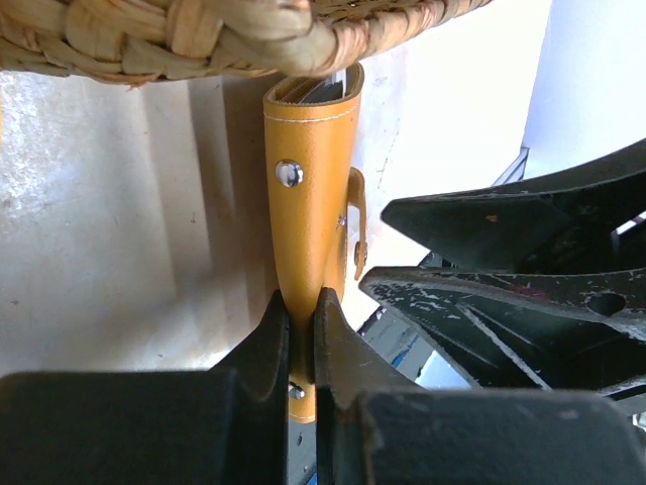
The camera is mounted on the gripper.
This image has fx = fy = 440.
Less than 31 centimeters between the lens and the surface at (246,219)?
Yes.
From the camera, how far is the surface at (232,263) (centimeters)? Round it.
Around 14 centimeters.
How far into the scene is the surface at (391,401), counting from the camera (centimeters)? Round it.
About 3 centimeters.
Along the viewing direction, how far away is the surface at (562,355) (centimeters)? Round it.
Somewhere near 16 centimeters.
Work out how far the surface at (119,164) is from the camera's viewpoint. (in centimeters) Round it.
Looks like 10 centimeters.
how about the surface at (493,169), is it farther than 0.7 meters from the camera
No.
